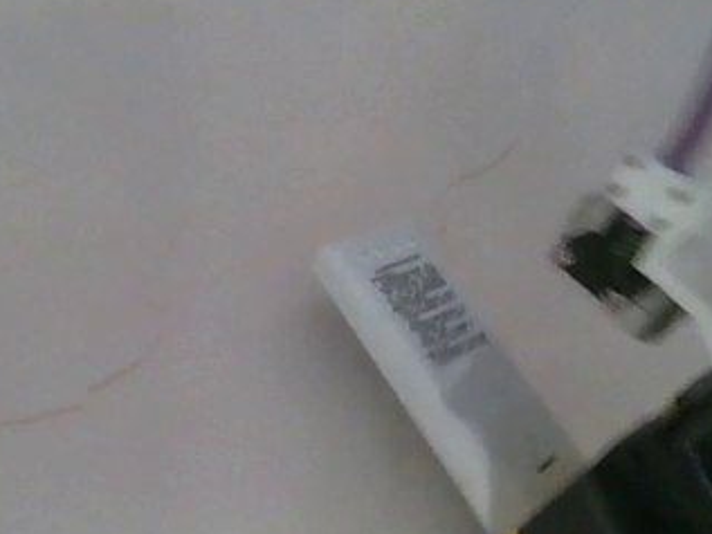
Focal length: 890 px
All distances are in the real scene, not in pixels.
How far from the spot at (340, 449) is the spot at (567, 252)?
about 5.1 in
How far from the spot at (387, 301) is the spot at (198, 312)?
about 3.0 in
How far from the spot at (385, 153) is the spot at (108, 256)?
about 5.7 in
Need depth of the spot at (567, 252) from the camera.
about 10.0 in
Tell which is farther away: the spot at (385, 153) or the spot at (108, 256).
the spot at (385, 153)
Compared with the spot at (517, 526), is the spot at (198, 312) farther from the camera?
yep
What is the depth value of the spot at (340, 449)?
about 13.2 in
